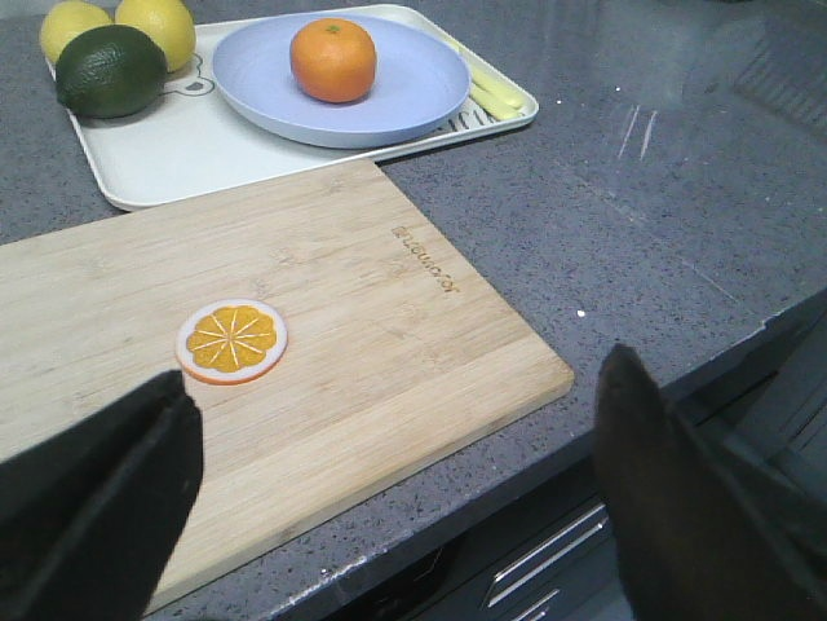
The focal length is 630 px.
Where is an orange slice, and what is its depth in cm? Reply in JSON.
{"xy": [230, 342], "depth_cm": 33.9}
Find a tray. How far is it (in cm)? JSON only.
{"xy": [188, 148], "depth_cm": 49.1}
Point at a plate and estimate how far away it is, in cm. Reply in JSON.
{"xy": [423, 78], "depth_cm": 60.0}
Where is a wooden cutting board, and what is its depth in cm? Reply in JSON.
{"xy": [408, 361], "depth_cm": 34.7}
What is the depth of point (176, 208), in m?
0.418
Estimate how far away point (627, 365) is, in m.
0.101
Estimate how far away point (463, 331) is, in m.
0.366
